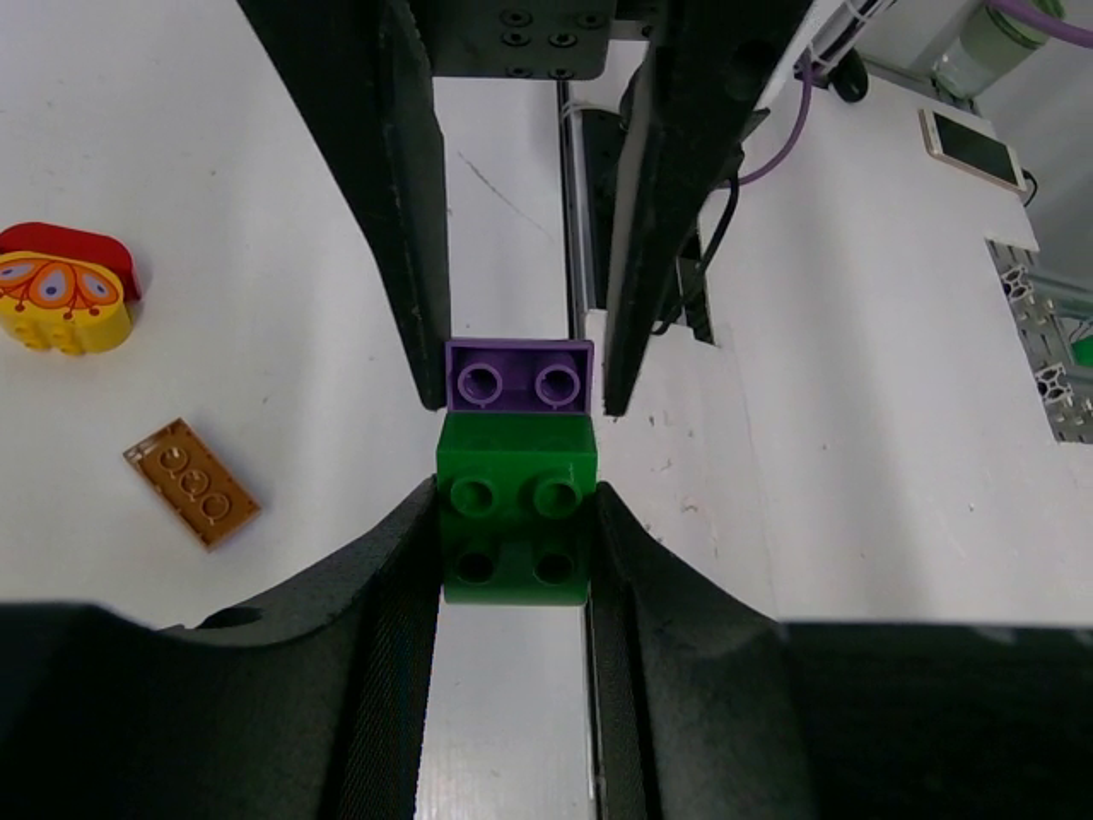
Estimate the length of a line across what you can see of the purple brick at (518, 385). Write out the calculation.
True span ≈ 1.6 cm
Edge pixels: (518, 412), (519, 341)
Apparent span = √((519 − 518)² + (412 − 341)²) = 71 px
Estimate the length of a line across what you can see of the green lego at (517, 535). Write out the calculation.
True span ≈ 4.1 cm
Edge pixels: (517, 415), (517, 603)
Apparent span = 603 − 415 = 188 px
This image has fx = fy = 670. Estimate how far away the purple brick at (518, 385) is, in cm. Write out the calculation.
Depth = focal length × true span ÷ apparent span = 670 × 1.6 ÷ 71 = 15.1 cm
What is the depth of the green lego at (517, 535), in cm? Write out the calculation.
Depth = focal length × true span ÷ apparent span = 670 × 4.1 ÷ 188 = 14.6 cm
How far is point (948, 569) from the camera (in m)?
0.540
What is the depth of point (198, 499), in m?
0.334
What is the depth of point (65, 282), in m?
0.346
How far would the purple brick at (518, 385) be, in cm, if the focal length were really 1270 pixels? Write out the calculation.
Depth = focal length × true span ÷ apparent span = 1270 × 1.6 ÷ 71 = 28.6 cm
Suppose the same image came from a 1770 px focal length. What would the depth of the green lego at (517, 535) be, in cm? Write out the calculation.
Depth = focal length × true span ÷ apparent span = 1770 × 4.1 ÷ 188 = 38.6 cm
